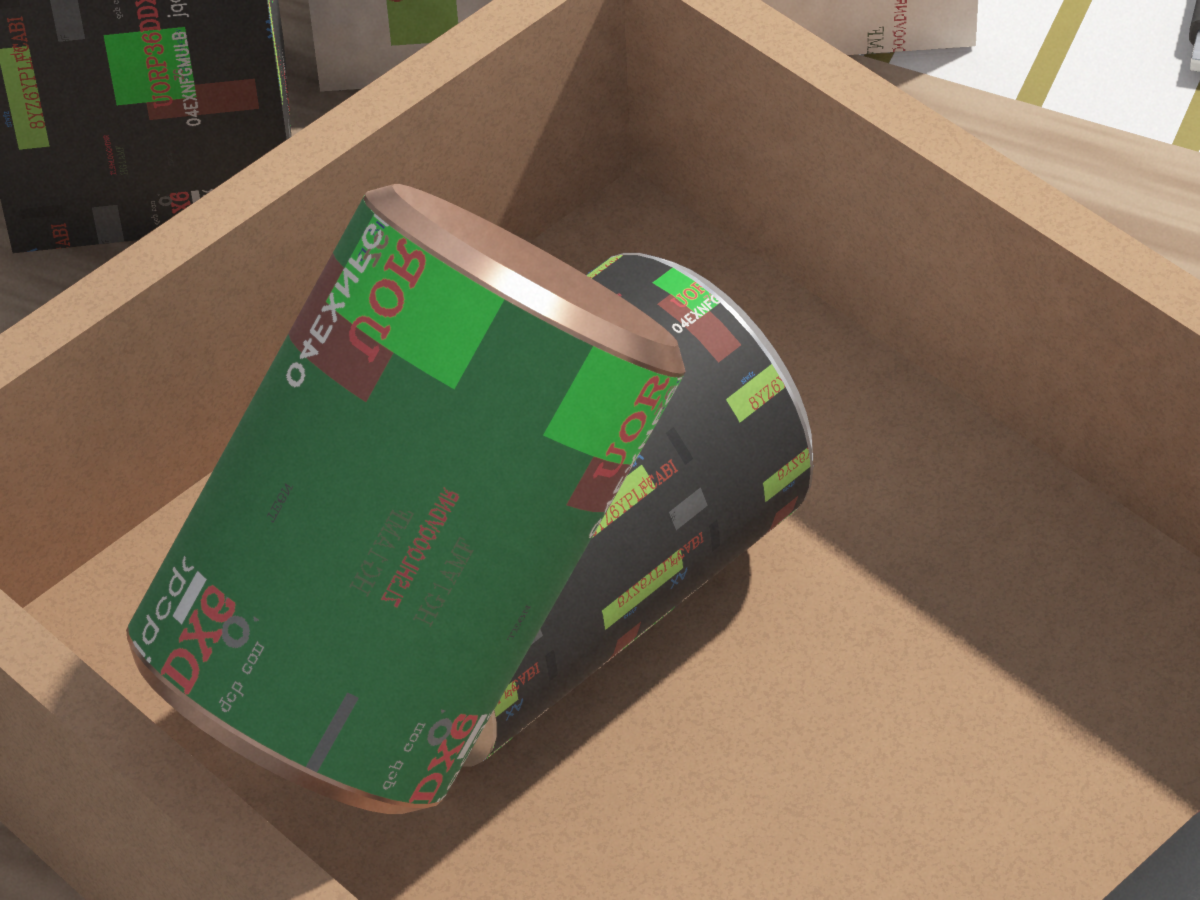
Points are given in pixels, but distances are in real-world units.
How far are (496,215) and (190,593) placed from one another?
0.23 m

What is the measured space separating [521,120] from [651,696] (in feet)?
0.52

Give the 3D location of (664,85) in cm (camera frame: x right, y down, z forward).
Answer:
(1.6, -9.3, 92.8)

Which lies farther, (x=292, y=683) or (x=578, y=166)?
(x=578, y=166)

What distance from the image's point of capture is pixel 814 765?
0.83 meters

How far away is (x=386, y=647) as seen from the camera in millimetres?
714

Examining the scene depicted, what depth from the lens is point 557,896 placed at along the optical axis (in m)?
0.81

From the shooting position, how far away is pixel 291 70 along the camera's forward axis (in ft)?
3.27

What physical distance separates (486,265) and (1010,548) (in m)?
0.21

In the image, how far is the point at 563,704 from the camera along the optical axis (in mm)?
848

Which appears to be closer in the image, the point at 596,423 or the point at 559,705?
the point at 596,423

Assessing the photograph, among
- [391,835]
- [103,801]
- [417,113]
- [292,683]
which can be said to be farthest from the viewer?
[417,113]

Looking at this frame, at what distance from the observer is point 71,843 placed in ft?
2.64

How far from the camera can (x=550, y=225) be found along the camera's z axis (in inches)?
37.40

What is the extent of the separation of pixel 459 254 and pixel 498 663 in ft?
0.28

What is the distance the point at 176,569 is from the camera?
0.73 m

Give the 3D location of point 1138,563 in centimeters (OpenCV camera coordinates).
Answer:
(12.8, 2.7, 86.9)

